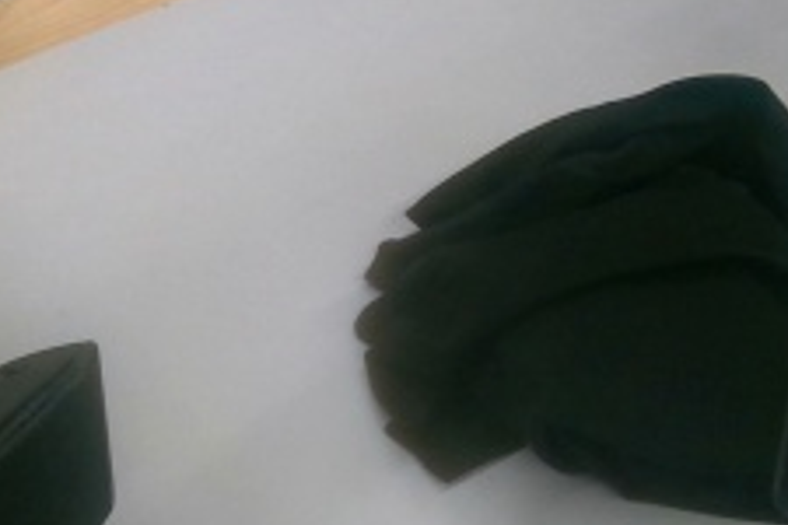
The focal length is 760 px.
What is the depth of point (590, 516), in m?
0.257
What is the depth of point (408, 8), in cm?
44.1
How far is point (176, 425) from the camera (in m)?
0.268
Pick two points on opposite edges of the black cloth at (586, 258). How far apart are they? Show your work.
Physical span ≈ 14.0 cm
Edges: (547, 123), (658, 503)
Span in pixels = √((658 − 547)² + (503 − 123)²) = 396 px
